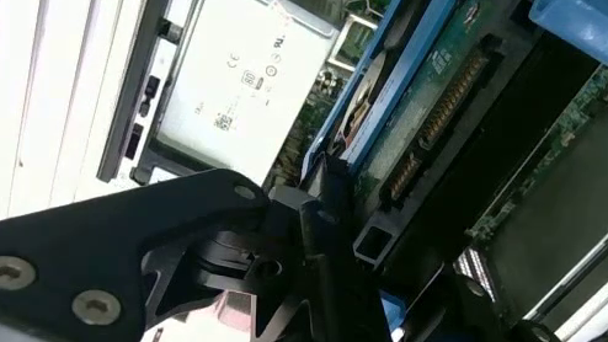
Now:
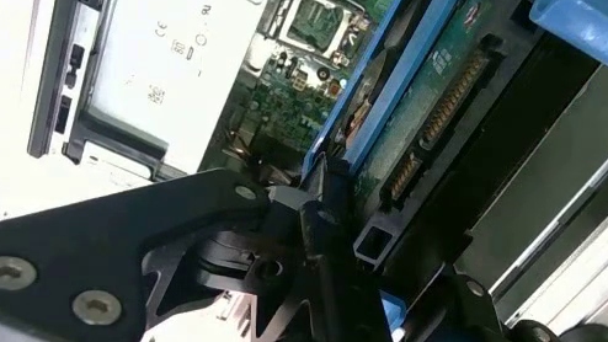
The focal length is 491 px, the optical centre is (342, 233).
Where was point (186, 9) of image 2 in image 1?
[259, 41]
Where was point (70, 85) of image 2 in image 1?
[143, 113]
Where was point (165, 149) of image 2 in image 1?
hidden
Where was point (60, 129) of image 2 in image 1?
[130, 155]
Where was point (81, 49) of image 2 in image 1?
[157, 80]
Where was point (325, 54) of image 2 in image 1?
hidden
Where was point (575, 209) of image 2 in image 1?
out of view
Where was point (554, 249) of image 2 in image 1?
[600, 268]
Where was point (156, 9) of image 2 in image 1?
[231, 42]
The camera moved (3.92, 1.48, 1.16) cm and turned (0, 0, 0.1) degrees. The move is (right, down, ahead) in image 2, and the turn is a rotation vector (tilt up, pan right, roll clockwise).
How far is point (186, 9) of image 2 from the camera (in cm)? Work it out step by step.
In image 1: (259, 41)
Lens distortion: small
Without the rotation = (259, 41) rotated by (0, 0, -0.1) degrees = (259, 41)
Parallax in x = 259 − 186 = 73 px
Pixels from centre = 259 − 342 = -83 px
Depth = (focal length × move right − pixels from centre × move ahead) ÷ parallax = (491 × 3.92 − (-83) × 1.16) ÷ 73 = (1924.72 − (-96.28)) ÷ 73 = 2021 ÷ 73 = 27.7 cm
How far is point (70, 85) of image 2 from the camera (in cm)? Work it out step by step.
In image 1: (143, 113)
Lens distortion: small
Without the rotation = (143, 113) rotated by (0, 0, -0.1) degrees = (143, 113)
Parallax in x = 143 − 70 = 73 px
Pixels from centre = 143 − 342 = -199 px
Depth = (focal length × move right − pixels from centre × move ahead) ÷ parallax = (491 × 3.92 − (-199) × 1.16) ÷ 73 = (1924.72 − (-230.84)) ÷ 73 = 2155.56 ÷ 73 = 29.5 cm
